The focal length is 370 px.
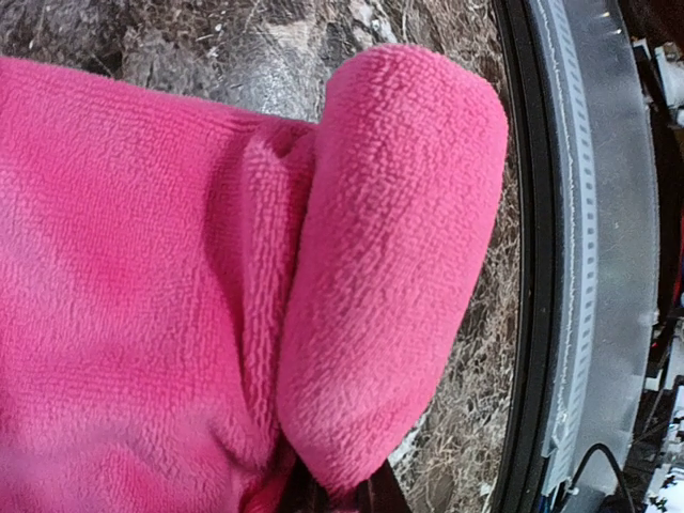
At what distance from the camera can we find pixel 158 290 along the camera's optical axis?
0.07 metres

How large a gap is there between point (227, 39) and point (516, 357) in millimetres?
192

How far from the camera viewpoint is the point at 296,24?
10.0 centimetres

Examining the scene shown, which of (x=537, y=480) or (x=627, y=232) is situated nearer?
(x=537, y=480)

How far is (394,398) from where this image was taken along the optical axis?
7.0 centimetres

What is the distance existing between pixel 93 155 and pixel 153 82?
1.13 inches

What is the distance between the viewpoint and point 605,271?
0.25 metres

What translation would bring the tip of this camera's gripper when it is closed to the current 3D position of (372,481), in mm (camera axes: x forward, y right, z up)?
(-26, 6, 7)

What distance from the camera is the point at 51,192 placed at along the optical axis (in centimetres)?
5.8

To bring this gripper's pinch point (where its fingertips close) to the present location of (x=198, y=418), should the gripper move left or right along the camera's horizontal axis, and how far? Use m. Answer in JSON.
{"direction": "left", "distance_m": 0.031}

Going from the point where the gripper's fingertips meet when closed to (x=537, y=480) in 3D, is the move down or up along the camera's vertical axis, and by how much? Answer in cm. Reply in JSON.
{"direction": "down", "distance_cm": 11.4}

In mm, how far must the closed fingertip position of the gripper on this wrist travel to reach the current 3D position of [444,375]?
65

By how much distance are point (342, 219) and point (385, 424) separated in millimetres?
42

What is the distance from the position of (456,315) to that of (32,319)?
0.290 feet

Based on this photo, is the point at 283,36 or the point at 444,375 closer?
the point at 283,36

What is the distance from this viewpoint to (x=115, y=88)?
0.212 feet

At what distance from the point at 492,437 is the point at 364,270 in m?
0.16

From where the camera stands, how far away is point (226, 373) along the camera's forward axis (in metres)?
0.07

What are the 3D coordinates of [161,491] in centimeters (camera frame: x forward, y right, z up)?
(6.7, -4.0, -5.4)

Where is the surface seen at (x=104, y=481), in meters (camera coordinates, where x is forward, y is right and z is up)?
(0.060, -0.051, -0.050)

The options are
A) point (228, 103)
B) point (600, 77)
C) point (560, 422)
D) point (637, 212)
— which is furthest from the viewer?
point (637, 212)

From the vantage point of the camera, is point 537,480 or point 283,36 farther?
point 537,480

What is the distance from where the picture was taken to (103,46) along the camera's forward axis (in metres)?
0.07

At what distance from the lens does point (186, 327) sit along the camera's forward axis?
7.3 cm

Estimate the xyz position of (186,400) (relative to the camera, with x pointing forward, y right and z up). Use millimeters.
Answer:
(68, -30, -29)

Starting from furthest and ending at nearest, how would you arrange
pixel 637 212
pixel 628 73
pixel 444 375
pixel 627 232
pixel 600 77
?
pixel 628 73, pixel 637 212, pixel 627 232, pixel 600 77, pixel 444 375

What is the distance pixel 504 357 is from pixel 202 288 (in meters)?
0.15
